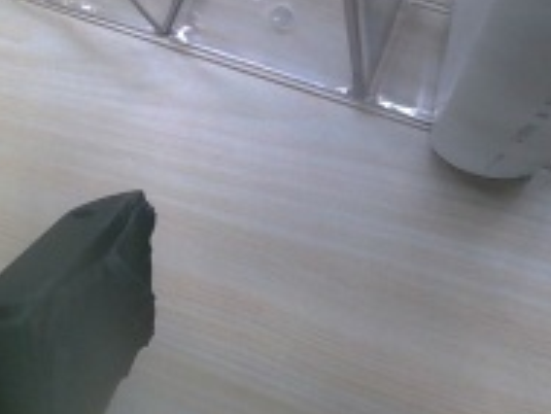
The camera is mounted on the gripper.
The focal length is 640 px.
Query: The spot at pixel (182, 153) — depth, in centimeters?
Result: Looking through the camera, the spot at pixel (182, 153) is about 24.3 cm away.
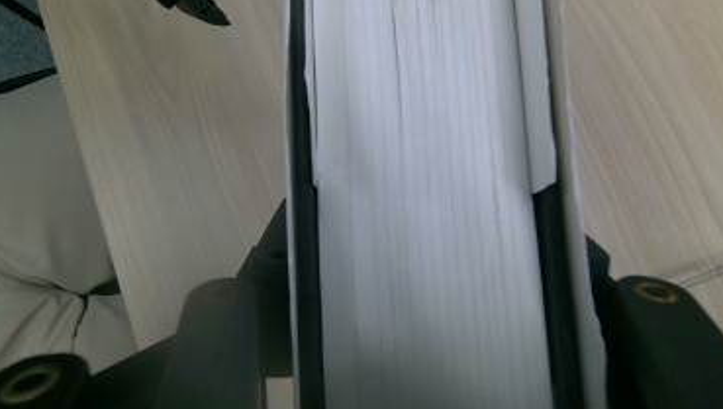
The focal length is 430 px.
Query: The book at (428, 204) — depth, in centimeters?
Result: Looking through the camera, the book at (428, 204) is about 7.3 cm away.
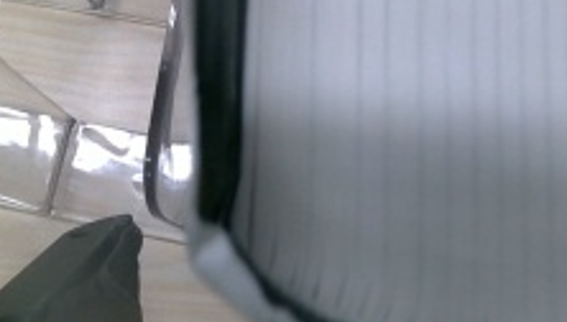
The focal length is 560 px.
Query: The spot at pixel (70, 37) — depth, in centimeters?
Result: Looking through the camera, the spot at pixel (70, 37) is about 27.7 cm away.
